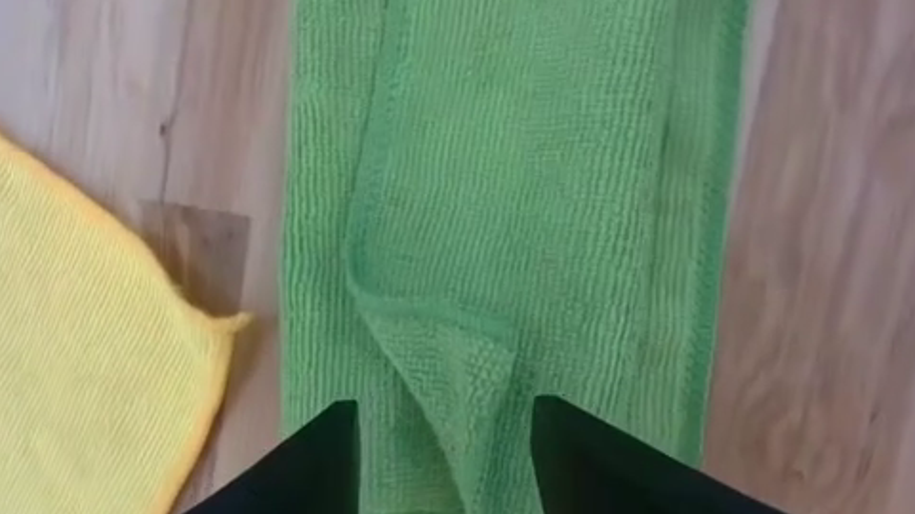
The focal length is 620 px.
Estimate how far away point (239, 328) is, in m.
0.18
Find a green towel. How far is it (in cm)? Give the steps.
Position in the image: (517, 94)
Opposite edges: (284, 246), (720, 269)
Size in pixels = √((720 − 284)² + (269 − 246)²) = 437 px
Physical size ≈ 11.5 cm
Depth = focal length × physical size / size in pixels = 620 × 11.5 / 437 = 16.3 cm
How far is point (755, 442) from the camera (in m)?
0.15
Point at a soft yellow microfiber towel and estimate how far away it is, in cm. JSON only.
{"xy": [0, 360], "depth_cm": 21.4}
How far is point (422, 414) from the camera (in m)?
0.17
